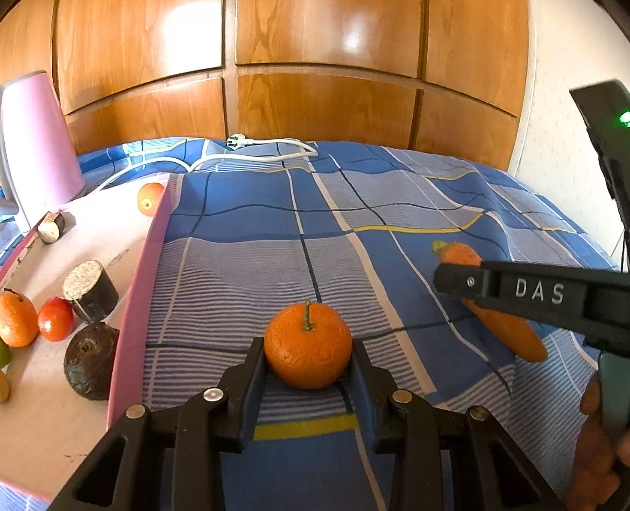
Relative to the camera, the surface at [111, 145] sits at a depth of 0.375 m.
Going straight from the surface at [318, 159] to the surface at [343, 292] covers 0.273 m.
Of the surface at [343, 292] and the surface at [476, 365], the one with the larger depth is the surface at [343, 292].
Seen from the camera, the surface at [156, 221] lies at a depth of 0.175 m.
